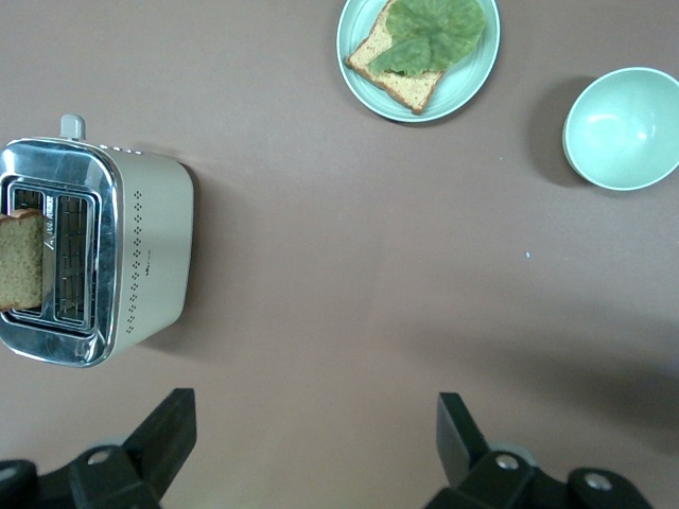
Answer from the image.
(1) Estimate the camera's range to the cream-and-chrome toaster. (in centimeters) Leave out the unit. Write "none" for anything that's not in the picture.
Solution: 47.5
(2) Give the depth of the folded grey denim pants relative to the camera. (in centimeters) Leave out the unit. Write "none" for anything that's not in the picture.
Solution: none
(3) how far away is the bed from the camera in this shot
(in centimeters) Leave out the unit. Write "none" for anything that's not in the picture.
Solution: none
(4) Please give distance of the surface at (x=146, y=309) from the surface at (x=659, y=312). (in centimeters) Leave out the unit.
Solution: 66.2
